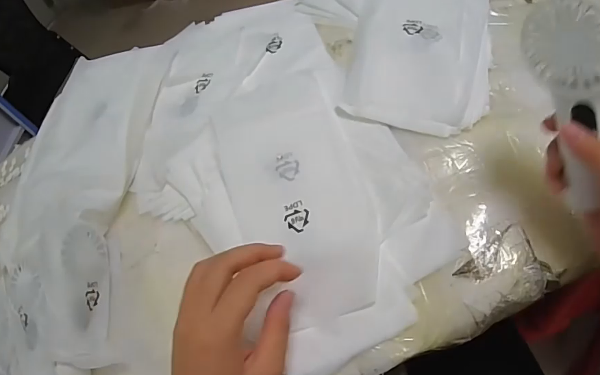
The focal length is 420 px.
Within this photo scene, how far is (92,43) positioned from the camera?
229.6 cm

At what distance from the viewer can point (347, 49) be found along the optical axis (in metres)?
0.406

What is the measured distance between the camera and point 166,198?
1.248 ft

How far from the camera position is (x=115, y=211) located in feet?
1.256

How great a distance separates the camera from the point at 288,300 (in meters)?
0.266

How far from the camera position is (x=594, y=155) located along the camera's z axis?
204mm

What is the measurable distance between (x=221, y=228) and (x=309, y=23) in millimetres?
246

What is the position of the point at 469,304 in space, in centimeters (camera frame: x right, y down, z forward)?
(11.8, 7.9, 26.7)

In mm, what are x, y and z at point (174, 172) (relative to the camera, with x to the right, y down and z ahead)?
(-115, -17, 375)

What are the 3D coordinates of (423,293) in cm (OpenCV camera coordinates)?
(8.8, 7.5, 28.4)

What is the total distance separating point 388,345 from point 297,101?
22.3 cm

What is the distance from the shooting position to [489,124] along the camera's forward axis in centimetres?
32.3

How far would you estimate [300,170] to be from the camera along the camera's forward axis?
1.119ft

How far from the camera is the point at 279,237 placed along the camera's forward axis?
0.320 m
